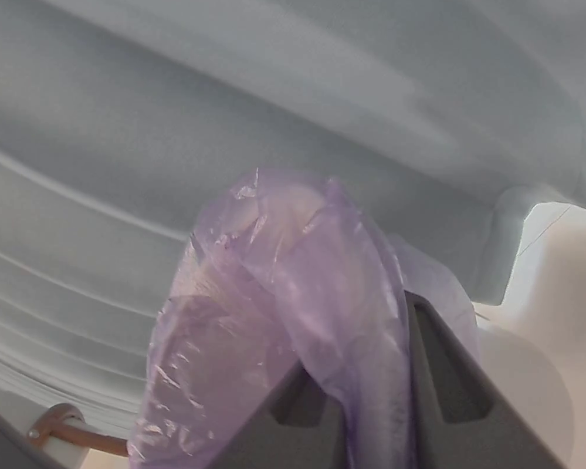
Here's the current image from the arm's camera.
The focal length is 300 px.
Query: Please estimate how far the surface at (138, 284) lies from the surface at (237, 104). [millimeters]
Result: about 275 millimeters
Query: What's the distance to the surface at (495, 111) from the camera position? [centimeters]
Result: about 18.6 centimeters
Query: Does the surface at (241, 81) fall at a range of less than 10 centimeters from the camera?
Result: nope
